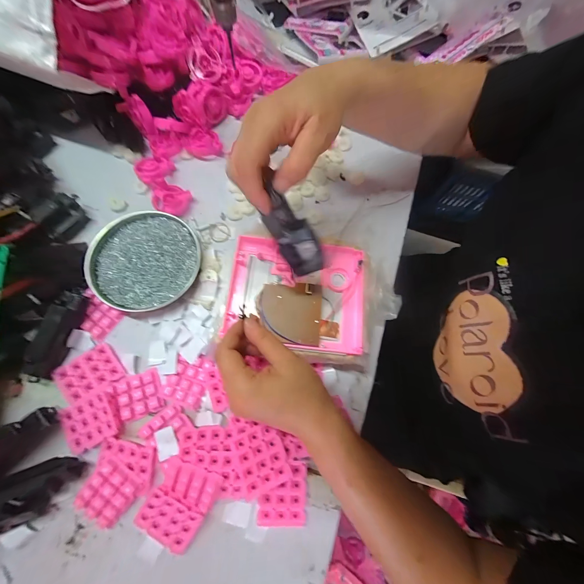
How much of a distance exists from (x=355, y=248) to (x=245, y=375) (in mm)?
211

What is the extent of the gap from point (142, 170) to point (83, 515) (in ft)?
1.375

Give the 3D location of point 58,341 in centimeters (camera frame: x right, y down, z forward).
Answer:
(-26.7, 5.6, 28.6)

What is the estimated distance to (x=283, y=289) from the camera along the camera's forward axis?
0.307 meters

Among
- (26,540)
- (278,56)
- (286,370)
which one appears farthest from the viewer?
(278,56)

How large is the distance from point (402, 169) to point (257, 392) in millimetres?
397

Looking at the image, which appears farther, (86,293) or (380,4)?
(380,4)

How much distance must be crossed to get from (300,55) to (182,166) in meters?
0.280

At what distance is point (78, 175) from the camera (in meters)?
0.372

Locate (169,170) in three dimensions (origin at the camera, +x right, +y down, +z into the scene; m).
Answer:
(-0.188, -0.186, 0.383)

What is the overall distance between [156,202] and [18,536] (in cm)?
39.1

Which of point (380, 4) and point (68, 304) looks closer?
point (68, 304)

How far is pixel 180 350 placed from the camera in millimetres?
310

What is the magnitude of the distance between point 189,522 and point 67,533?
0.128 meters

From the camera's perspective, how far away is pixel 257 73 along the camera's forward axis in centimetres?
42.3

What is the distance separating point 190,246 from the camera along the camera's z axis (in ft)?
1.117

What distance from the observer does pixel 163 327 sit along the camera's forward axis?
1.045 feet

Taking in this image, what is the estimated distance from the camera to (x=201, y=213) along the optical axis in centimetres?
37.2

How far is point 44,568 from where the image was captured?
247mm

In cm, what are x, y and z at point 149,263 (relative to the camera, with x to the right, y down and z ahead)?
(-19.1, -3.9, 33.5)

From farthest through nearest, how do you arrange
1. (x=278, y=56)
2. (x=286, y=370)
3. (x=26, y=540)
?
(x=278, y=56)
(x=26, y=540)
(x=286, y=370)

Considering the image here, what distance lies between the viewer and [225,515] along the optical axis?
0.267 m

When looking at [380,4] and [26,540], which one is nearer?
[26,540]
